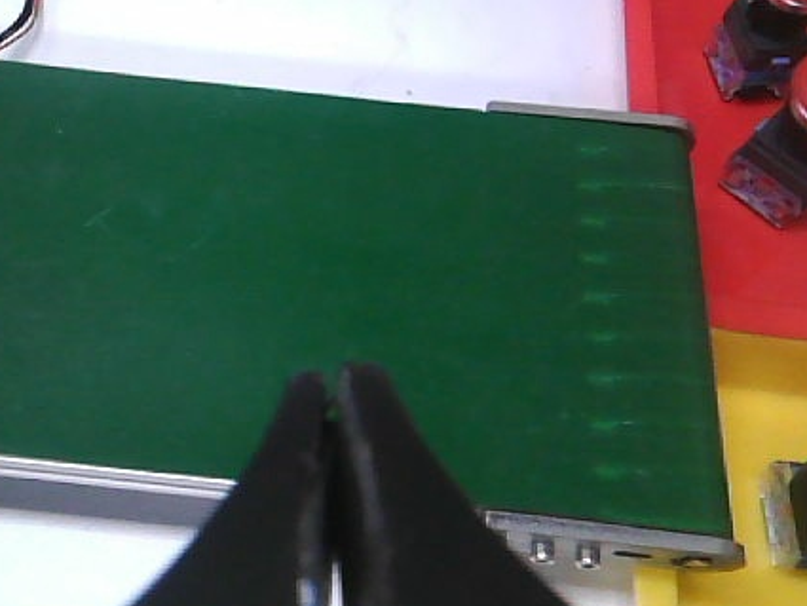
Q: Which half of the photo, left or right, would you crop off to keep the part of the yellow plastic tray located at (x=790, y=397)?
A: Left
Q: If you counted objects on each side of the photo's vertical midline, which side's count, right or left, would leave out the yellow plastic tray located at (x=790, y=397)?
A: Left
